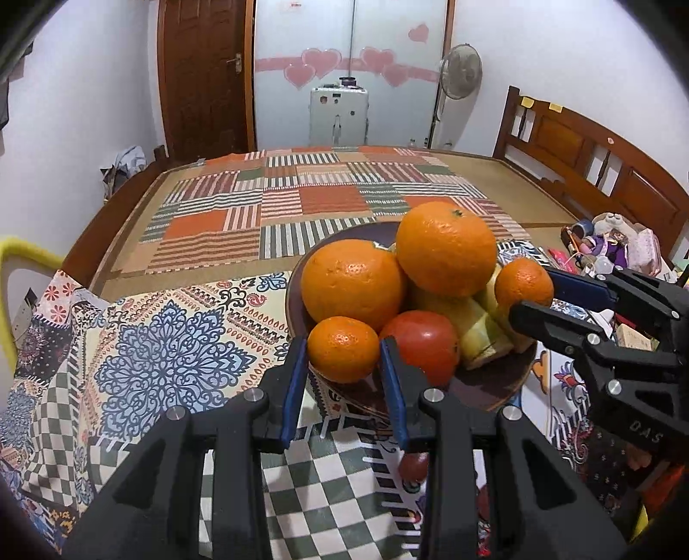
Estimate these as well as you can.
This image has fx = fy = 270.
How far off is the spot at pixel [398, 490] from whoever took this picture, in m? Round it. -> Roughly 0.11 meters
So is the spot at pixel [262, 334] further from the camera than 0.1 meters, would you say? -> Yes
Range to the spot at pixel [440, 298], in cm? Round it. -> Roughly 16 centimeters
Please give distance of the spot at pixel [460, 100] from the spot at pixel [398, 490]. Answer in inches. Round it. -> Roughly 84 inches
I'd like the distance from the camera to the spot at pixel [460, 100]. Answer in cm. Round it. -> Roughly 148 centimeters
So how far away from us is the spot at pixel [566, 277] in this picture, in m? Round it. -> Roughly 0.12 meters
